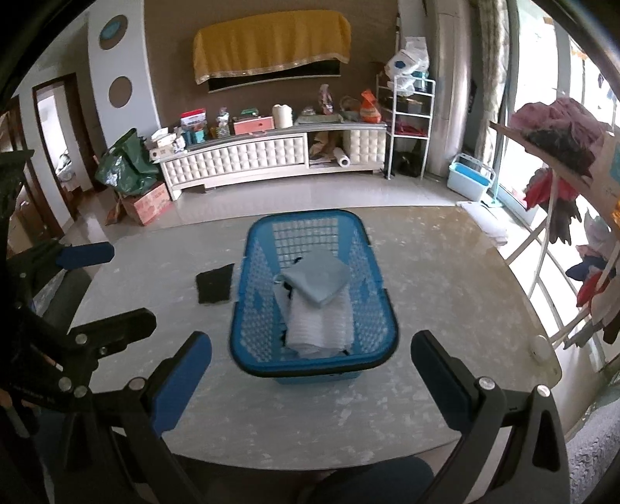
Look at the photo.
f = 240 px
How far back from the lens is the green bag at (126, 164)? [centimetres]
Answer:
Roughly 120.1 cm.
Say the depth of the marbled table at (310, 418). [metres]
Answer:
Roughly 0.255 m.
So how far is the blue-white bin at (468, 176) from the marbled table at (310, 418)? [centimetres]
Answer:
Roughly 179.8 cm.
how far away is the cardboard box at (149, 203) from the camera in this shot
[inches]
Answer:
Roughly 54.9 in.
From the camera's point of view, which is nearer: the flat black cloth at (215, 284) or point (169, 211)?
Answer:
The flat black cloth at (215, 284).
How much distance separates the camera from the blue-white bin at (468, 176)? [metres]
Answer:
Roughly 1.394 m.
